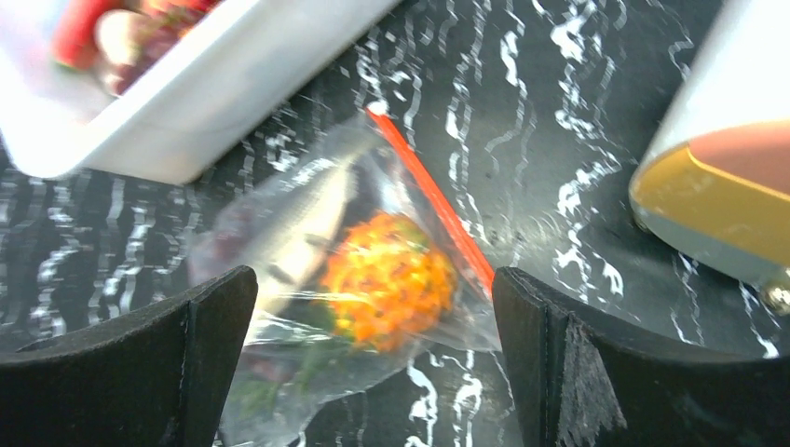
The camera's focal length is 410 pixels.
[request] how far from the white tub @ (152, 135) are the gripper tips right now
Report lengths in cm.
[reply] It measures 30.3 cm.
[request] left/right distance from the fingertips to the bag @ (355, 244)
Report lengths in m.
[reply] 0.019 m to the left or so.
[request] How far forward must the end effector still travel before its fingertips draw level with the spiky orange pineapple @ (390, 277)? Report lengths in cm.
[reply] I'd say 7.0 cm.
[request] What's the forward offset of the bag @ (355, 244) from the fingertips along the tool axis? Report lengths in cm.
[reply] 9.5 cm along the approach axis.
